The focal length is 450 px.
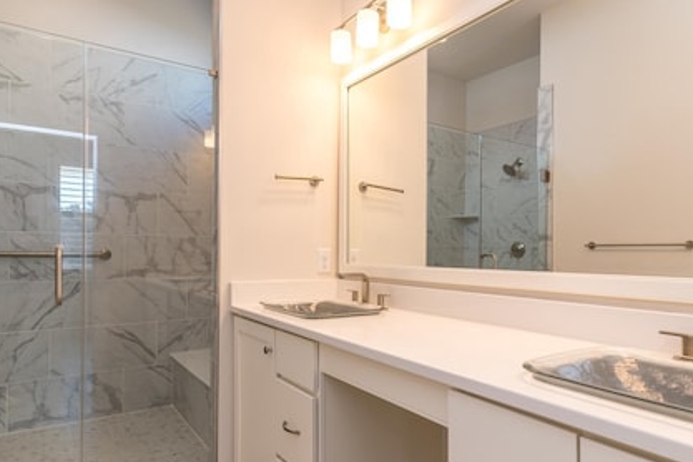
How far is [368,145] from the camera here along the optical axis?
2.15m

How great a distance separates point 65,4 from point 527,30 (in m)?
2.61

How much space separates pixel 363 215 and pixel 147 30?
1.94 m

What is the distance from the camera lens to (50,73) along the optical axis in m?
2.37

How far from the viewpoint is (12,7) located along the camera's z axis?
2.65 meters

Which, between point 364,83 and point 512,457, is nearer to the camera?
point 512,457

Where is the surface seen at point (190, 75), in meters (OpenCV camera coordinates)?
(-0.73, -0.73, 2.27)

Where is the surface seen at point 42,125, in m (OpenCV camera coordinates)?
(-1.50, -0.51, 2.42)

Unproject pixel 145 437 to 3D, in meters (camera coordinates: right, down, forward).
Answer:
(-0.98, 1.03, 2.25)

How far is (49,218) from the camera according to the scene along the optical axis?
8.05 ft

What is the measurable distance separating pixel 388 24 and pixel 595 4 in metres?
0.88

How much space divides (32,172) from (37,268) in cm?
49

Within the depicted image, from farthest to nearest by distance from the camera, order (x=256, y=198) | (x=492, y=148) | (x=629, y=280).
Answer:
(x=256, y=198) → (x=492, y=148) → (x=629, y=280)

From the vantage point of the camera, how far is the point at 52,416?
244 cm

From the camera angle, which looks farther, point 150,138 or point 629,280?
point 150,138

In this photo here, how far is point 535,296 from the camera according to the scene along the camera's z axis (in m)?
1.34

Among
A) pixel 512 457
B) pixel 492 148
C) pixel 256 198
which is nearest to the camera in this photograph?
pixel 512 457

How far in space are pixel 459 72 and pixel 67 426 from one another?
2.55 m

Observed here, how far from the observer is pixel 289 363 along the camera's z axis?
146 cm

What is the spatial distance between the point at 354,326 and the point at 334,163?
1.08 m

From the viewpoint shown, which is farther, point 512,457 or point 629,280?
point 629,280

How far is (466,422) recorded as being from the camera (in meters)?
0.82

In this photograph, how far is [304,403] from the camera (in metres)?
1.37
